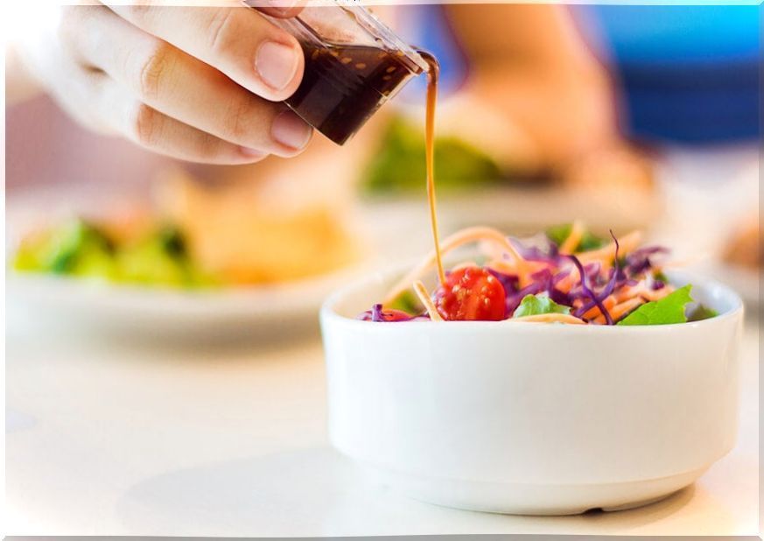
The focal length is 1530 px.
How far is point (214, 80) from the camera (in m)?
0.467
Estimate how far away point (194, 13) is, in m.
0.444
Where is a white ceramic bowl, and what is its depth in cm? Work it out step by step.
Location: (531, 406)
Endpoints: (328, 396), (734, 410)
Apparent size = sqrt((734 - 328)^2 + (410 - 396)^2) = 406 px
True size: about 11.4 cm
Depth = focal length * true size / apparent size = 1530 * 11.4 / 406 = 43.0 cm
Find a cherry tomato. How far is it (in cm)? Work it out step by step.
Location: (471, 296)
Endpoints: (435, 294), (503, 298)
Apparent size = sqrt((503 - 435)^2 + (298 - 294)^2) = 68 px
True size: about 2.0 cm
Depth = focal length * true size / apparent size = 1530 * 2.0 / 68 = 45.0 cm
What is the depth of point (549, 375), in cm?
42.2
